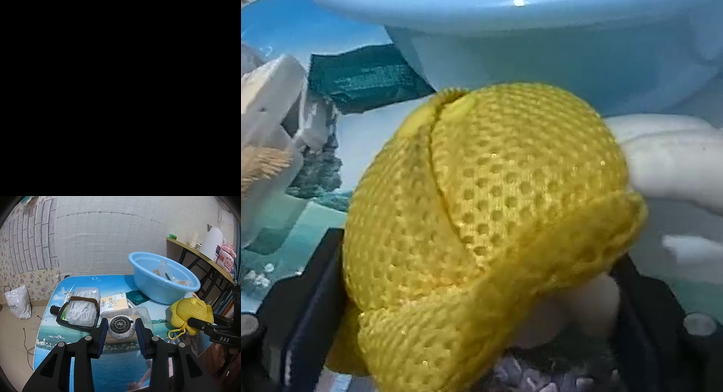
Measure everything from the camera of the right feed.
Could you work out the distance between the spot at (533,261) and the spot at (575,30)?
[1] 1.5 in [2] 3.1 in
2

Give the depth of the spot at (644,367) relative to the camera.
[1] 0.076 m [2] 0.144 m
1

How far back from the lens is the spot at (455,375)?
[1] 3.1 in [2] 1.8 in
1

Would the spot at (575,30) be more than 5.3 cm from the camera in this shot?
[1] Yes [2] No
1

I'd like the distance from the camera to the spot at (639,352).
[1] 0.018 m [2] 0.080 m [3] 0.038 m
2

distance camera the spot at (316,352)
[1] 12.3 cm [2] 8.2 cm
2

